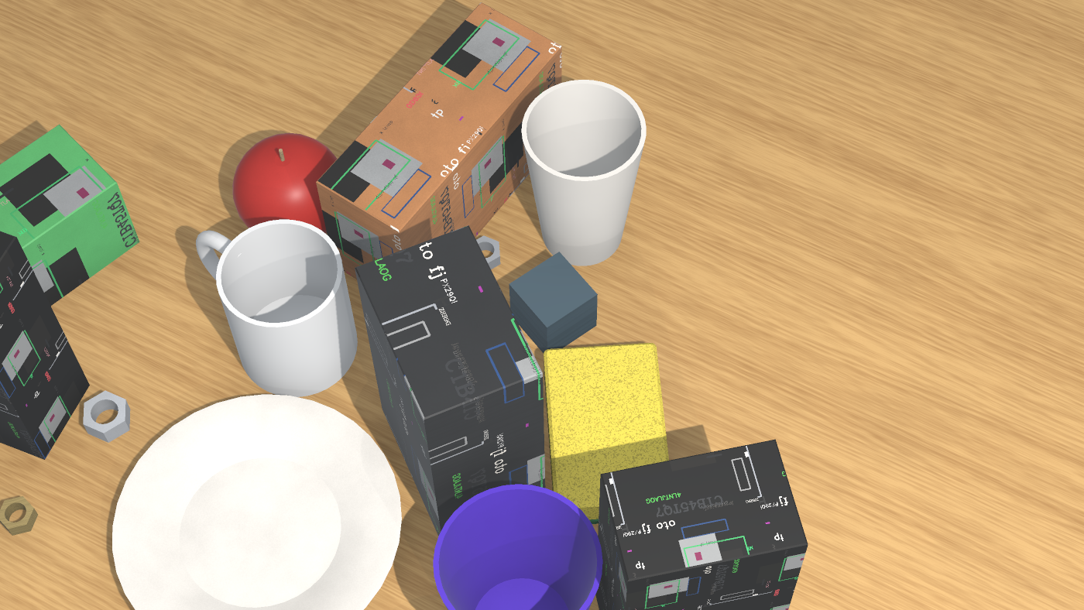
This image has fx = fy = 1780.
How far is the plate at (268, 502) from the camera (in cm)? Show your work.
Physical size: about 16.8 cm
Opposite edges: (118, 502), (399, 502)
Size in the image = 399 - 118 = 281 px
Distance from the camera = focal length * physical size / size in the image = 1780 * 16.8 / 281 = 106.4 cm
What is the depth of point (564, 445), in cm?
106.4
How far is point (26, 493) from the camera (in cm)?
108.3
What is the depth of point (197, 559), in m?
1.056
